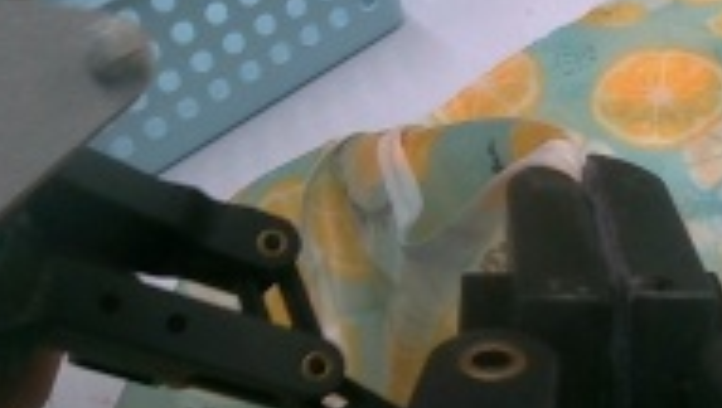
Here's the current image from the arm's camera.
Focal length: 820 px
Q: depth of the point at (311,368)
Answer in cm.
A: roughly 12.7 cm
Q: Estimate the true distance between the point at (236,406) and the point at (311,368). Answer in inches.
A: roughly 5.2 in
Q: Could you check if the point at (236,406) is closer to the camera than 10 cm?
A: no
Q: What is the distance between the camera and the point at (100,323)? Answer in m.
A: roughly 0.128 m
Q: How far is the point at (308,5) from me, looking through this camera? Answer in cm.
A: roughly 34.6 cm
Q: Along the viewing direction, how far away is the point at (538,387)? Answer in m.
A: roughly 0.068 m
